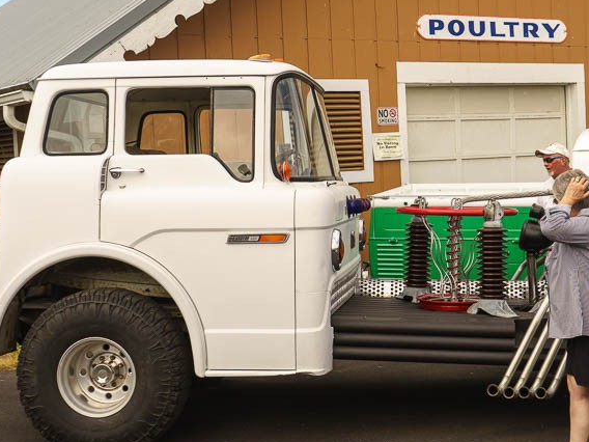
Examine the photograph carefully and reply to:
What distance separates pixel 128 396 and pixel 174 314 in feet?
1.86

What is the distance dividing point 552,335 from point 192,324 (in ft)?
6.61

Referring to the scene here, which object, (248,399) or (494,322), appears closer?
(494,322)

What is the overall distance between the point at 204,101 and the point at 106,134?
24.2 inches

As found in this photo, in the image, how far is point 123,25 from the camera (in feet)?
32.7

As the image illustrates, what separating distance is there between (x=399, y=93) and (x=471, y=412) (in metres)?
6.00

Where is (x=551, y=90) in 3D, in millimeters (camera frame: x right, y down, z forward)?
(3376, -1714, 13449)

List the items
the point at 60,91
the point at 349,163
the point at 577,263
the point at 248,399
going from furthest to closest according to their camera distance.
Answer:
the point at 349,163
the point at 248,399
the point at 60,91
the point at 577,263

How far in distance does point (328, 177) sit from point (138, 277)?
1.36m

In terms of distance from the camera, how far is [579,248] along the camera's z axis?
5336 mm

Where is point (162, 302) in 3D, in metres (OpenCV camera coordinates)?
(-0.81, 0.50, 6.42)

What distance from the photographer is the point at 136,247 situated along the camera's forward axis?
601cm

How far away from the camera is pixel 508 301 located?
255 inches

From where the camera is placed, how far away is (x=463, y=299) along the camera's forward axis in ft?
21.1

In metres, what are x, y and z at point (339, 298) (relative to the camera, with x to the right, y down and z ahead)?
(0.28, 0.47, 6.31)

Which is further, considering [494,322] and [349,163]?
[349,163]

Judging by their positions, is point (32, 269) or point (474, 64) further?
point (474, 64)

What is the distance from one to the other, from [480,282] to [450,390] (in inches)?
59.9

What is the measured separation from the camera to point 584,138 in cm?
982

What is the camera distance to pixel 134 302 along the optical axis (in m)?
6.01

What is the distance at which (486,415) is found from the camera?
682 centimetres

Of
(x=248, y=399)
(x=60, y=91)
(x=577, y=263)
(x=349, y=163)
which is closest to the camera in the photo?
(x=577, y=263)

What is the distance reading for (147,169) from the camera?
6.11 metres
